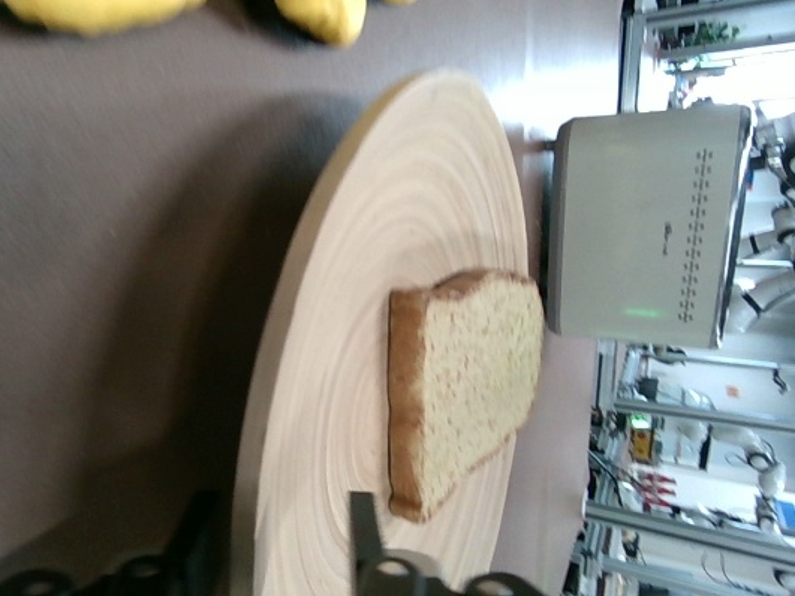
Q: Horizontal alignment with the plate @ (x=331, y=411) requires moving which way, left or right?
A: Right, no doubt.
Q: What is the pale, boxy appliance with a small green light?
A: A toaster
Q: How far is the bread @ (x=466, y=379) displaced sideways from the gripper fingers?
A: 9 centimeters to the right or so.
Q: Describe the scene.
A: The view is turned sideways, showing a slice of bread on a round wooden plate, with a toaster beyond it on a brownish table. Dark gripper parts show at the bottom edge and yellow objects at the top left. The background looks like a robotics lab, with metal frames, robot arms and cables.
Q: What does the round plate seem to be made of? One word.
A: Wood
